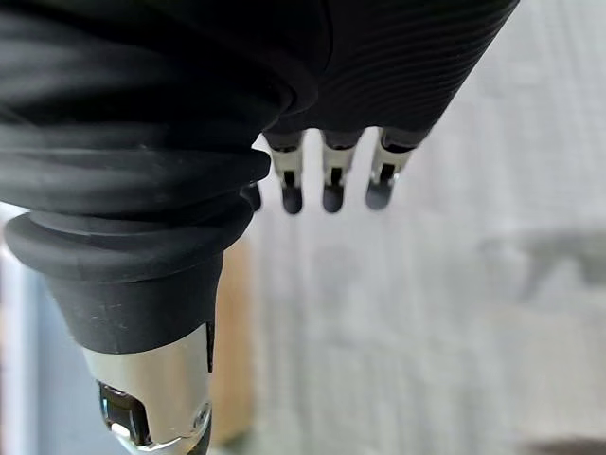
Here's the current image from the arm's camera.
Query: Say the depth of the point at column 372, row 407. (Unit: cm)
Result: 55.3 centimeters.
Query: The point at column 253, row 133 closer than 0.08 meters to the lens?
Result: Yes.
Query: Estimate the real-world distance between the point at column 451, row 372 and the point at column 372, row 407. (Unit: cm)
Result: 16.7 centimeters.
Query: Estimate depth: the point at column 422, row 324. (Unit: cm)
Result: 51.0 centimeters.
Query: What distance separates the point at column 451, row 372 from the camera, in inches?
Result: 19.0 inches.
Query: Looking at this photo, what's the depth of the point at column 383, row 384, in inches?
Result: 21.3 inches.
